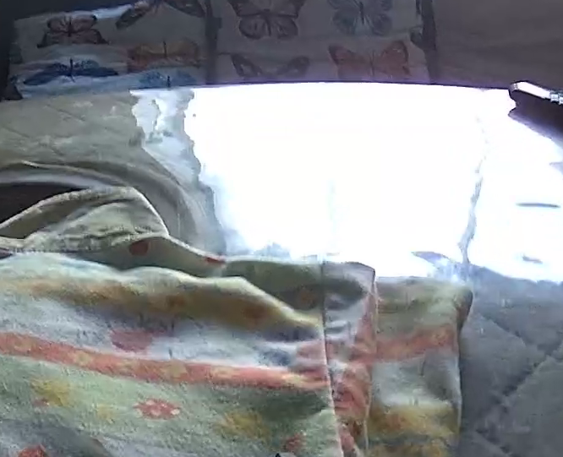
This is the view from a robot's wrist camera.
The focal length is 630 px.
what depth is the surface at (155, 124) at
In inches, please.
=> 19.6 inches
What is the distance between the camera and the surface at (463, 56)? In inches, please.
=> 67.3 inches
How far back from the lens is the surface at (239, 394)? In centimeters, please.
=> 18.8 centimeters
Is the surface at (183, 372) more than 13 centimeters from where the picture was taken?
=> yes
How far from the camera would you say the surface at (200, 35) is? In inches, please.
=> 69.6 inches
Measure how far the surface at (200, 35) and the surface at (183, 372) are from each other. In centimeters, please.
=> 169.6 centimeters
